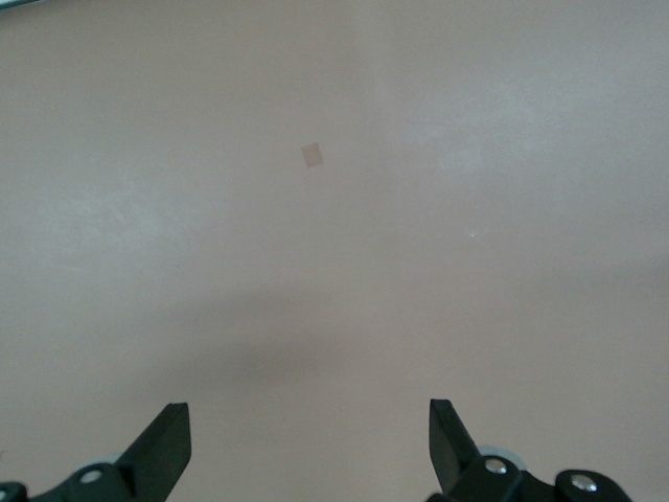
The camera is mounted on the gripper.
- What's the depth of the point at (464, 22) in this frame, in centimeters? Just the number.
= 51.7
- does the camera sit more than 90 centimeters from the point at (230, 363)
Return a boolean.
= False
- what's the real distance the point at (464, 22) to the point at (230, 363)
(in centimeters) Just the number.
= 56.6
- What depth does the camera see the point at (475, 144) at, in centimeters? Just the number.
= 53.5
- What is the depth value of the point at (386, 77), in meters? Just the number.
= 0.532
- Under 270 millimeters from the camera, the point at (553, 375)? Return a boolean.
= False
